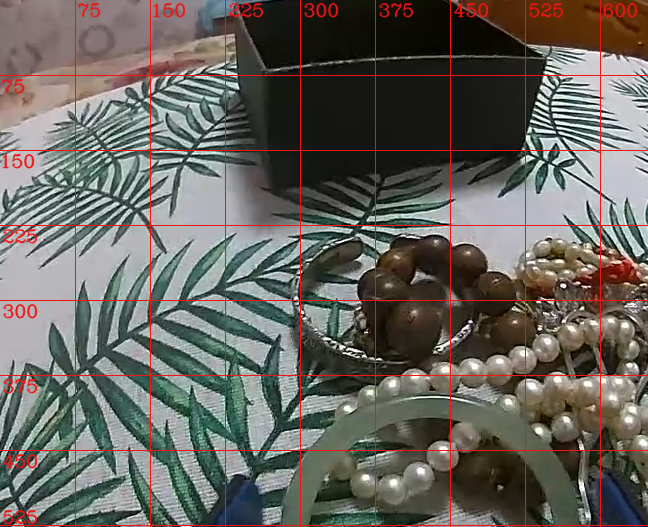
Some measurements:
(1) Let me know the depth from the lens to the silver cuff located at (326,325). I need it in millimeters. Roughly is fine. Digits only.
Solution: 160
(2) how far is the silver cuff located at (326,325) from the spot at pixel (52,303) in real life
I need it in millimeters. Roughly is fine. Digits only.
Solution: 111
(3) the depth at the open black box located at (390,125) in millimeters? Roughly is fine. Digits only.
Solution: 203
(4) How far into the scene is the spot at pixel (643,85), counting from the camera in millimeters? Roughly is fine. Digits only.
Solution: 344
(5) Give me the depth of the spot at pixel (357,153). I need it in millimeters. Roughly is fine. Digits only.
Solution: 209
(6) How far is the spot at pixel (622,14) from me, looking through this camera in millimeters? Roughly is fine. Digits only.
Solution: 1219
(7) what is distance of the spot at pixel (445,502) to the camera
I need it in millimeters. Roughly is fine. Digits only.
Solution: 114
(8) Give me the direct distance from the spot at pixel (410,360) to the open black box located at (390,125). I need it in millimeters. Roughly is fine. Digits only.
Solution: 111
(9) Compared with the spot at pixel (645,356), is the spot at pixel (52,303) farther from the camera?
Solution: yep
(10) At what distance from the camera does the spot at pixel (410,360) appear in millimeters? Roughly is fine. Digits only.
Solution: 133
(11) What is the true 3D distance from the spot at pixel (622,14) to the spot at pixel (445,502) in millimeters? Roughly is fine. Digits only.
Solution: 1664
